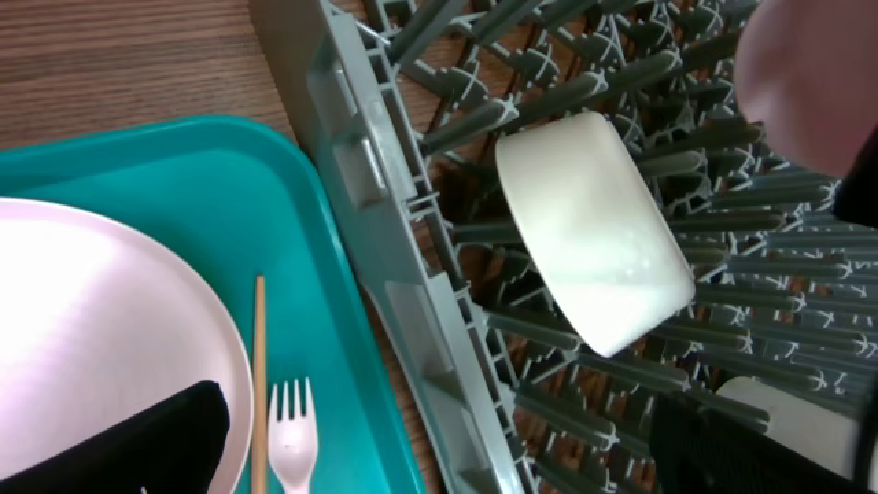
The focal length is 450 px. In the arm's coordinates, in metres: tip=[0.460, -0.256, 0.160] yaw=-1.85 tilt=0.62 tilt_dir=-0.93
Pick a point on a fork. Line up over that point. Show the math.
Fork: pixel (294, 427)
Where the gripper would land: (320, 315)
Offset right in the image ~ -0.014 m
Offset up in the image ~ -0.057 m
Image right, in the arm's axes = (cos(yaw), sin(yaw)) = (cos(-1.85), sin(-1.85)) = (-0.276, -0.961)
Image up, in the arm's axes = (-sin(yaw), cos(yaw)) = (0.961, -0.276)
Move = offset right * image right + offset up * image up = -0.014 * (-0.276, -0.961) + (-0.057) * (0.961, -0.276) = (-0.051, 0.029) m
Goal = tip + move = (0.460, -0.256) + (-0.051, 0.029) = (0.409, -0.227) m
Length of the move = sqrt((-0.051)**2 + 0.029**2) = 0.059 m
Already lined up (within 0.02 m)? 0.059 >= 0.02, so no
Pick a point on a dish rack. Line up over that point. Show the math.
Dish rack: pixel (535, 406)
Where the gripper would land: (320, 315)
Offset right in the image ~ 0.112 m
Offset up in the image ~ -0.050 m
Image right, in the arm's axes = (cos(yaw), sin(yaw)) = (cos(-1.85), sin(-1.85)) = (-0.276, -0.961)
Image up, in the arm's axes = (-sin(yaw), cos(yaw)) = (0.961, -0.276)
Move = offset right * image right + offset up * image up = 0.112 * (-0.276, -0.961) + (-0.050) * (0.961, -0.276) = (-0.079, -0.094) m
Goal = tip + move = (0.460, -0.256) + (-0.079, -0.094) = (0.381, -0.350) m
Length of the move = sqrt((-0.079)**2 + (-0.094)**2) = 0.123 m
Already lined up (within 0.02 m)? 0.123 >= 0.02, so no
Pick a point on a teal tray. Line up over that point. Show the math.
Teal tray: pixel (202, 179)
Where the gripper would land: (320, 315)
Offset right in the image ~ -0.059 m
Offset up in the image ~ 0.069 m
Image right, in the arm's axes = (cos(yaw), sin(yaw)) = (cos(-1.85), sin(-1.85)) = (-0.276, -0.961)
Image up, in the arm's axes = (-sin(yaw), cos(yaw)) = (0.961, -0.276)
Move = offset right * image right + offset up * image up = -0.059 * (-0.276, -0.961) + 0.069 * (0.961, -0.276) = (0.083, 0.038) m
Goal = tip + move = (0.460, -0.256) + (0.083, 0.038) = (0.543, -0.218) m
Length of the move = sqrt(0.083**2 + 0.038**2) = 0.091 m
Already lined up (within 0.02 m)? 0.091 >= 0.02, so no
